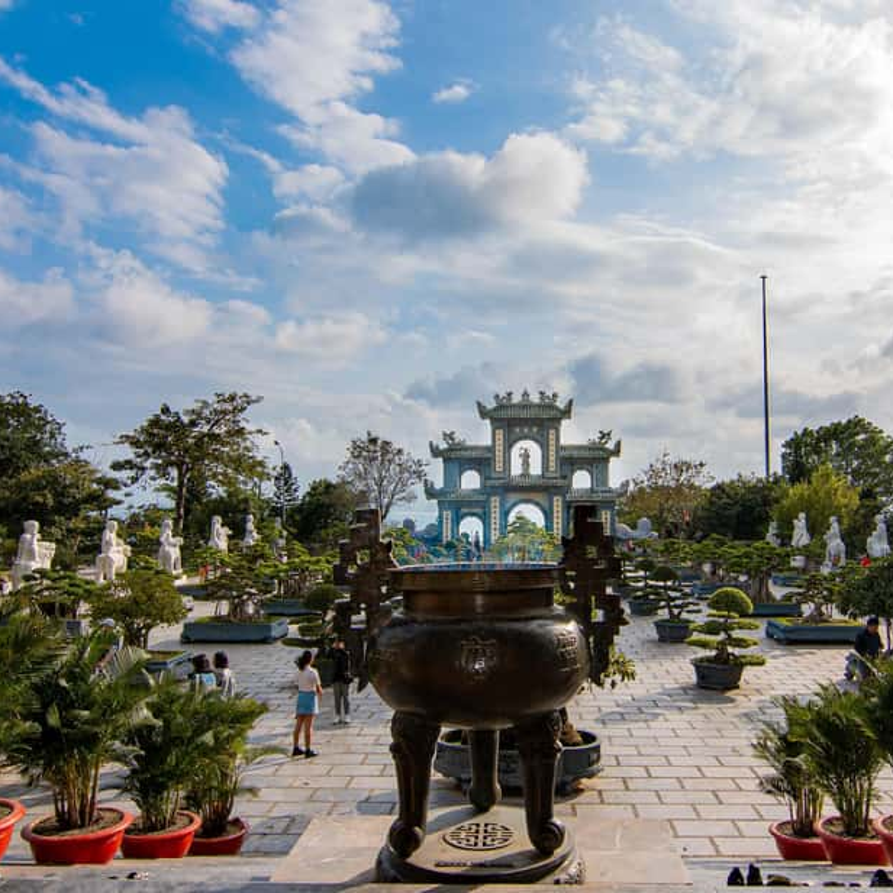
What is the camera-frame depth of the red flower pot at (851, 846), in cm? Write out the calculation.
Edges: (821, 841), (882, 842)
Actual size across the view: about 33.1 cm
Apparent size = sqrt((882 - 821)^2 + (842 - 841)^2) = 61 px
Focal length: about 910 px
Depth = focal length * actual size / apparent size = 910 * 33.1 / 61 = 493.8 cm
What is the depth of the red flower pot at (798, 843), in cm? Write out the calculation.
Edges: (769, 827), (828, 860)
Actual size across the view: about 40.2 cm
Apparent size = sqrt((828 - 769)^2 + (860 - 827)^2) = 68 px
Depth = focal length * actual size / apparent size = 910 * 40.2 / 68 = 538.0 cm
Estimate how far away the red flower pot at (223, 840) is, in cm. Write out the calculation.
Edges: (189, 854), (248, 829)
Actual size across the view: about 39.4 cm
Apparent size = sqrt((248 - 189)^2 + (854 - 829)^2) = 64 px
Depth = focal length * actual size / apparent size = 910 * 39.4 / 64 = 560.2 cm
